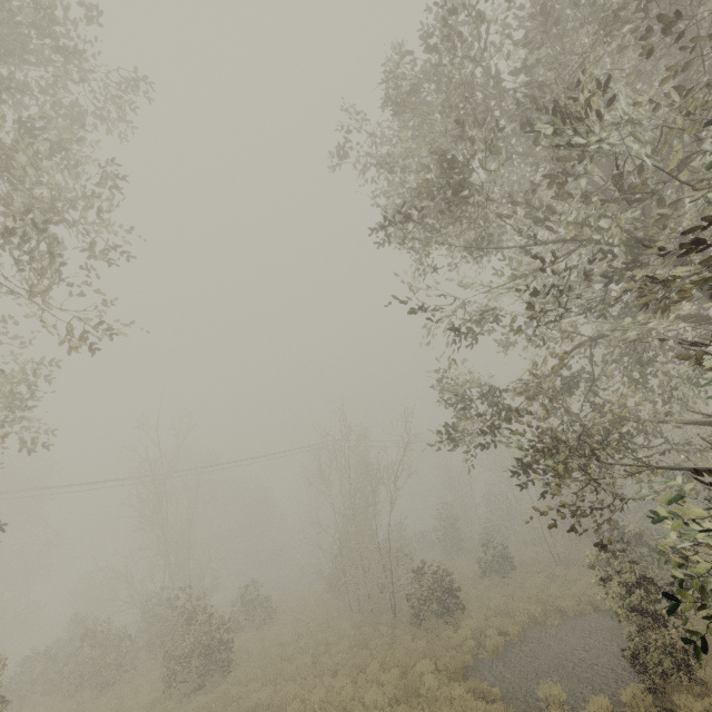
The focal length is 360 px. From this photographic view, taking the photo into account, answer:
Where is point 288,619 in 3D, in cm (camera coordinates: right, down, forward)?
(-419, 1639, 2217)

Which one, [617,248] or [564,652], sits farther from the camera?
[564,652]

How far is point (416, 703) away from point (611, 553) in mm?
6660

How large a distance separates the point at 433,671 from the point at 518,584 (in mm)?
8909

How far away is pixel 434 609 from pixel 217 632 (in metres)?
9.24

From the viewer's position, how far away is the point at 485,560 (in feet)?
69.7

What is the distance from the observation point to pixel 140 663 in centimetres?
2011

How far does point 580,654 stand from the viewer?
1109 centimetres

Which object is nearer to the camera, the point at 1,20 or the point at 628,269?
the point at 628,269

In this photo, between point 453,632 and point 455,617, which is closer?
point 453,632

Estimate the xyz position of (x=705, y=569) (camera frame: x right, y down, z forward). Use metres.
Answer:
(4.07, 2.48, 4.14)

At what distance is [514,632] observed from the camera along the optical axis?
1287 cm

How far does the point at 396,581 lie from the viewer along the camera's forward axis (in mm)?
17297

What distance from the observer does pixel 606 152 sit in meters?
4.09

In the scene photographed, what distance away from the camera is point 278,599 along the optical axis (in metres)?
29.3

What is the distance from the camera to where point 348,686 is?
11469 mm

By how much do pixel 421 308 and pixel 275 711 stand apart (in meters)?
14.5

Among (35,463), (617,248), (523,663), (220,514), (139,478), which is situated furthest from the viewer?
(220,514)

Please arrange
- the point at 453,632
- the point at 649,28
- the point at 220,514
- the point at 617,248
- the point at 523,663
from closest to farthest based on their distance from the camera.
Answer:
the point at 649,28, the point at 617,248, the point at 523,663, the point at 453,632, the point at 220,514

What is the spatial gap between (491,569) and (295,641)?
37.1ft

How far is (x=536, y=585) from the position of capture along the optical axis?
18.1 meters

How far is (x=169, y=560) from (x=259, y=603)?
23.0ft
